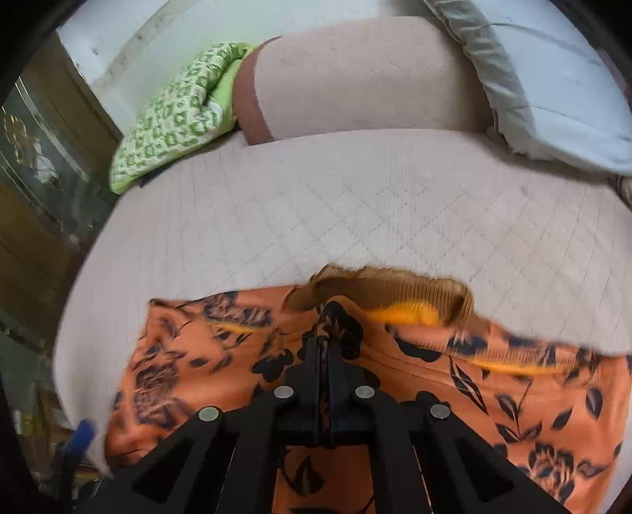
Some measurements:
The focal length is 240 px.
Is the spot at pixel (187, 240) or the pale quilted bed cover at (356, 206) the nearer one? Answer: the pale quilted bed cover at (356, 206)
Please tell me whether the spot at pixel (205, 261) or the spot at pixel (352, 425) is farther from the camera. Answer: the spot at pixel (205, 261)
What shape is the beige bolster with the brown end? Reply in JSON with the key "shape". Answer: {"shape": "cylinder"}
How far are the pale quilted bed cover at (356, 206) and the spot at pixel (228, 190) from each other? Give it in mm. Answer: 222mm
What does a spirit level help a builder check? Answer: It helps check whether a surface is perfectly horizontal or vertical.
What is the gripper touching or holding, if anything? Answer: The gripper's fingertips appear to be at the patterned fabric of the orange garment, near its neckline.
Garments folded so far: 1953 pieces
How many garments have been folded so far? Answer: 1953 pieces have been folded so far.
Which sits in front relative to the camera, the spot at pixel (228, 190) or the ribbed tan neckband at (395, 289)? Answer: the ribbed tan neckband at (395, 289)
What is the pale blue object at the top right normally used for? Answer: It is a pillow, normally used to support the head while resting or sleeping.
